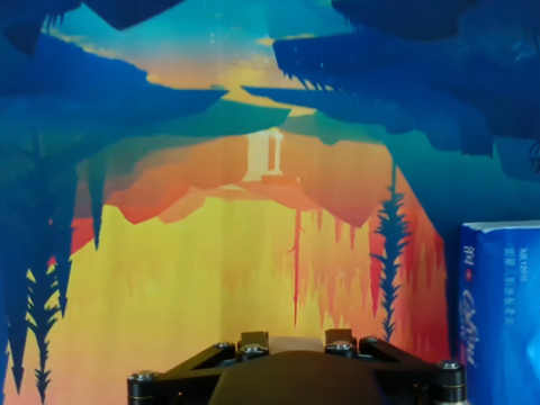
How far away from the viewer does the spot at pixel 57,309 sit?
It's 0.305m away.
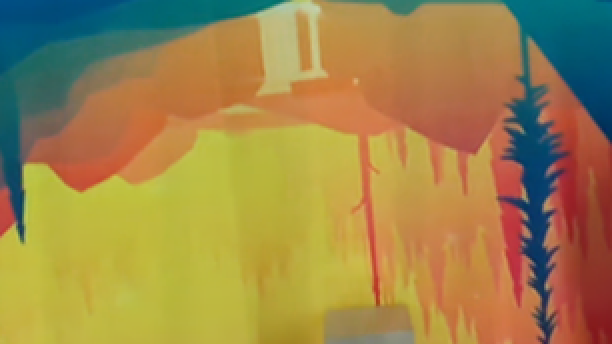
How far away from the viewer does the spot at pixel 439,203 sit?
It's 0.307m away.
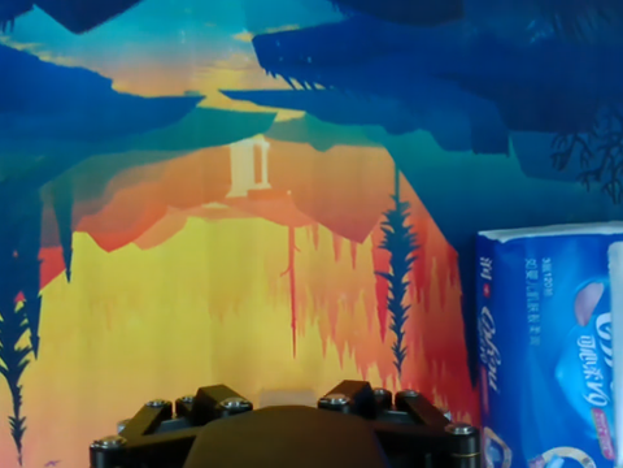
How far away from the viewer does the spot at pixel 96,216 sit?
It's 0.300m away.
